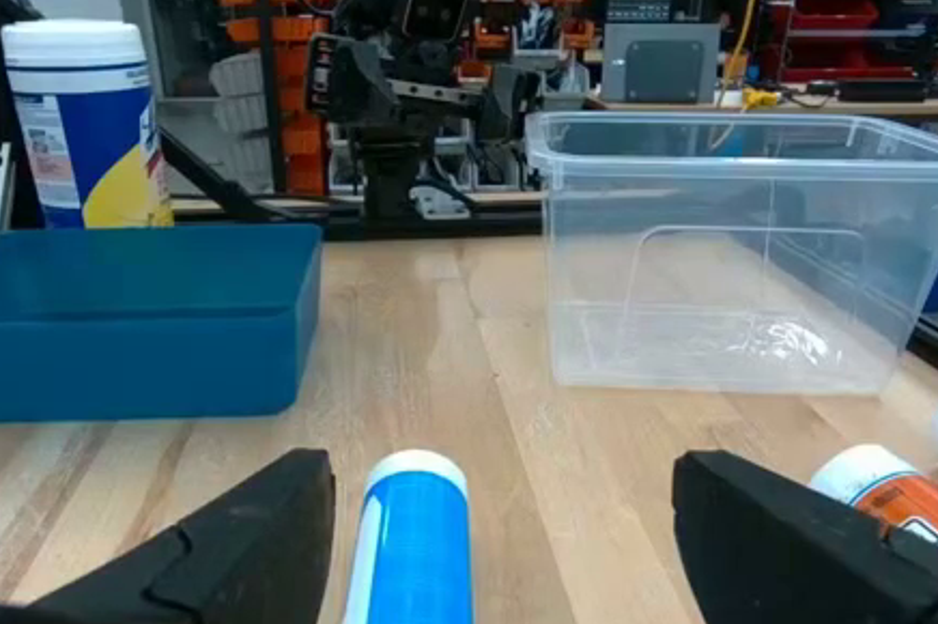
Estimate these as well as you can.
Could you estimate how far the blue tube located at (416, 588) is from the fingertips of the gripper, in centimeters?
14.3 cm.
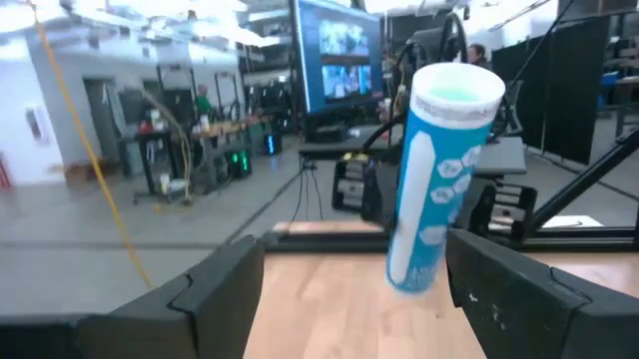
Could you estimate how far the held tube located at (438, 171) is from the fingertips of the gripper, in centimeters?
11.1 cm.
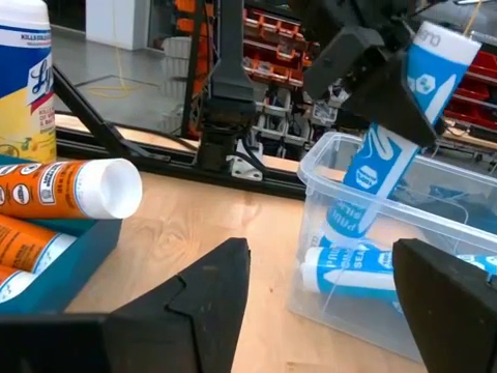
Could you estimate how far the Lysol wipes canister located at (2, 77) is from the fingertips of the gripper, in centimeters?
44.2 cm.
